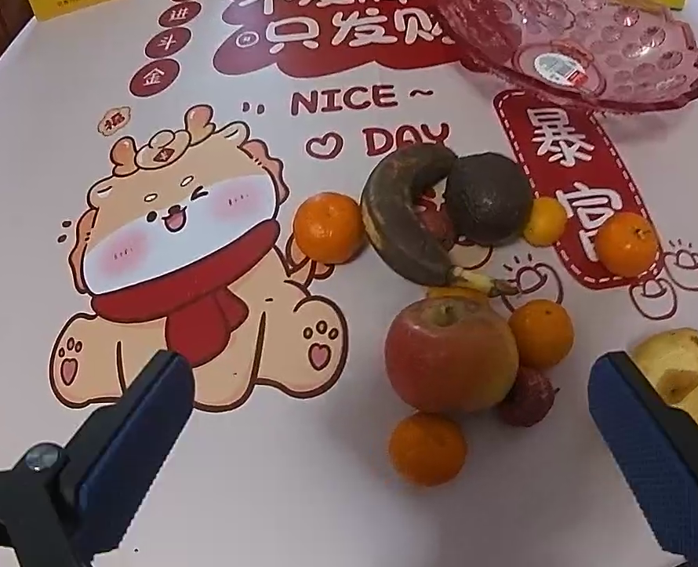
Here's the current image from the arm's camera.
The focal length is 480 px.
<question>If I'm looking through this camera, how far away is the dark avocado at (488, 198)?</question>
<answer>275 mm</answer>
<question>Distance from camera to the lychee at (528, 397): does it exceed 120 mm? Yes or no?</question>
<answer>yes</answer>
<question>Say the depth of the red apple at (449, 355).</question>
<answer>216 mm</answer>
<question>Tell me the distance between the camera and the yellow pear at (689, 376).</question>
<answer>207 mm</answer>
